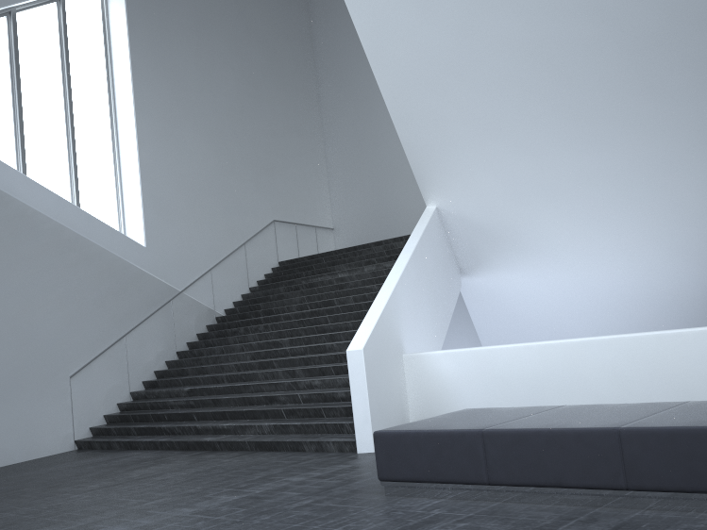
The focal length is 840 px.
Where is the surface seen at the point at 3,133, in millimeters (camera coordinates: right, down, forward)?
(-6292, -2368, 15017)

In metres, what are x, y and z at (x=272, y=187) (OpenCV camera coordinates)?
(-2.14, -2.06, 22.07)

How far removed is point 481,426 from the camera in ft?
22.6

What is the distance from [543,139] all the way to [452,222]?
3.62m

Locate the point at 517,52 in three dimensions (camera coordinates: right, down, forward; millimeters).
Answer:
(2293, -2972, 11587)

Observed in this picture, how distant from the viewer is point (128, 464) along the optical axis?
11.8 metres

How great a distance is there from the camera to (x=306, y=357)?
13987mm

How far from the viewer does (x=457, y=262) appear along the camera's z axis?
17.3 meters

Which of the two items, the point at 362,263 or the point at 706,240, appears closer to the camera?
the point at 706,240

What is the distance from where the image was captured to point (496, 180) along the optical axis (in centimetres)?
1430

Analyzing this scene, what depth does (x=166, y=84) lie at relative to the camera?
18.5 metres

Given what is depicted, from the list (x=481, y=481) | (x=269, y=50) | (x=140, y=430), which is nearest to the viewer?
(x=481, y=481)

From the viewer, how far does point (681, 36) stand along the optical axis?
10027 mm

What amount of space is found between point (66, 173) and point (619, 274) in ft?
34.7

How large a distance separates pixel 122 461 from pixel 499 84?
7798 millimetres

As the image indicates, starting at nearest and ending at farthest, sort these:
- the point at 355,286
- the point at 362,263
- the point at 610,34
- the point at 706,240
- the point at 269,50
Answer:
the point at 610,34
the point at 706,240
the point at 355,286
the point at 362,263
the point at 269,50

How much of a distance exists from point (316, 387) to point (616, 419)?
22.9 feet

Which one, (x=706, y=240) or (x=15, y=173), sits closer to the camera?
(x=706, y=240)

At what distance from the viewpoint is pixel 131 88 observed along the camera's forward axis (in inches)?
688

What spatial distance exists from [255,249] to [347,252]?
241 centimetres

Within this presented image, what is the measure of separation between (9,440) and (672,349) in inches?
400

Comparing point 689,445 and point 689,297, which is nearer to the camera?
point 689,445

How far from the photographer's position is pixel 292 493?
8.06m
